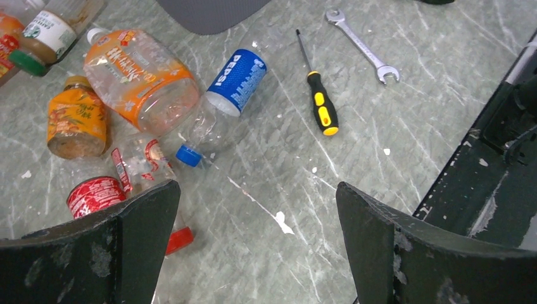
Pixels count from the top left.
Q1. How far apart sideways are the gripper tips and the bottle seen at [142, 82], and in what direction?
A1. Left 15.4 centimeters.

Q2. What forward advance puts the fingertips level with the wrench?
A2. About 39.8 centimeters.

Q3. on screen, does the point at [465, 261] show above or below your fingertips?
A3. Below.

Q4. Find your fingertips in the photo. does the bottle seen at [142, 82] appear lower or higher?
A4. Higher.

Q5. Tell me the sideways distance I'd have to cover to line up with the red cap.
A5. Left 9.2 centimeters.

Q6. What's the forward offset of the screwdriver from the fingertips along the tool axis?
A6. About 19.5 centimeters.

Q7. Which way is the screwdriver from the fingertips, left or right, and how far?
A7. Right 8.2 centimeters.

